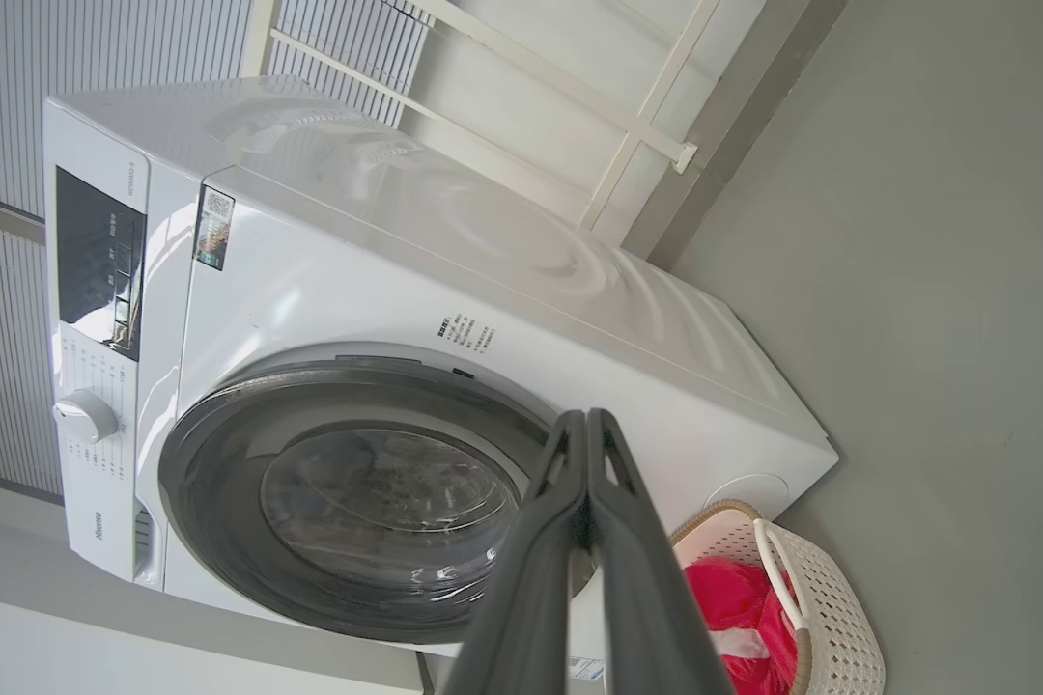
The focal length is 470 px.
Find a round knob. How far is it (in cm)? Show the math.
Pixel: (84, 417)
Edges: (72, 392), (102, 439)
Apparent size = √((102 − 72)² + (439 − 392)²) = 56 px
True size ≈ 5.2 cm
Depth = focal length × true size ÷ apparent size = 470 × 5.2 ÷ 56 = 43.6 cm
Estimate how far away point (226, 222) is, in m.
0.368
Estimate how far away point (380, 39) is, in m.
1.087
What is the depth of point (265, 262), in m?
0.385
